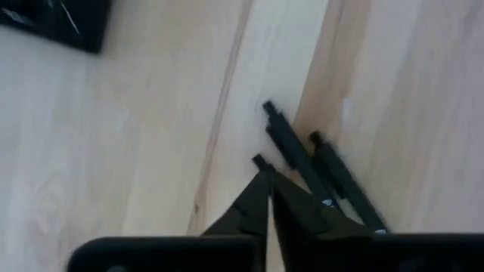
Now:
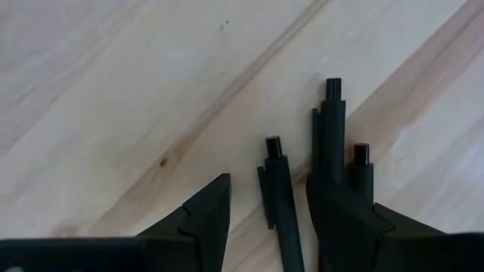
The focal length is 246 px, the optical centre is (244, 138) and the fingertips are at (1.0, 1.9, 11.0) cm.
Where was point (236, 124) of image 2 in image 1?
[226, 160]
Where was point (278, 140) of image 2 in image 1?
[259, 155]
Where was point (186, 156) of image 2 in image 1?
[207, 195]
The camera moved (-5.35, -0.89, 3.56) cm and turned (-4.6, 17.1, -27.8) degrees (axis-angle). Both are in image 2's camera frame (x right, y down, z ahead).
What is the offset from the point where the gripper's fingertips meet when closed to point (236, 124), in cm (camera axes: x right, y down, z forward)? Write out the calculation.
In image 1: (226, 160)
Lens distortion: small
Without the rotation = (226, 160) rotated by (4.6, -17.1, 27.8) degrees = (147, 112)
Parallax in x = 147 − 236 = -89 px
Pixels from centre = 147 − 244 = -97 px
Depth = (focal length × move right − pixels from centre × move ahead) / parallax = (246 × (-5.35) − (-97) × 3.56) / (-89) = (-1316.1 − (-345.32)) / (-89) = -970.78 / (-89) = 10.9 cm
Right of the camera = (x − centre x) × depth / focal length = (236 − 244) × 10.9 / 246 = -0.4 cm
Down from the camera = (y − centre y) × depth / focal length = (124 − 138) × 10.9 / 246 = -0.6 cm
Offset = (right, down, depth) − fingertips = (-0.4, -0.6, 10.9) − (1.0, 1.9, 11.0) = (-1.4, -2.5, -0.1) cm
Between the fingers? no
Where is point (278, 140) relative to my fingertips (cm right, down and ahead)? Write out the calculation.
In image 1: (259, 155)
Lens distortion: small
Without the rotation = (259, 155) rotated by (4.6, -17.1, 27.8) degrees = (182, 123)
Parallax in x = 182 − 278 = -96 px
Pixels from centre = 182 − 244 = -62 px
Depth = (focal length × move right − pixels from centre × move ahead) / parallax = (246 × (-5.35) − (-62) × 3.56) / (-96) = (-1316.1 − (-220.72)) / (-96) = -1095.38 / (-96) = 11.4 cm
Right of the camera = (x − centre x) × depth / focal length = (278 − 244) × 11.4 / 246 = 1.6 cm
Down from the camera = (y − centre y) × depth / focal length = (140 − 138) × 11.4 / 246 = 0.1 cm
Offset = (right, down, depth) − fingertips = (1.6, 0.1, 11.4) − (1.0, 1.9, 11.0) = (0.6, -1.8, 0.4) cm
Between the fingers? maybe
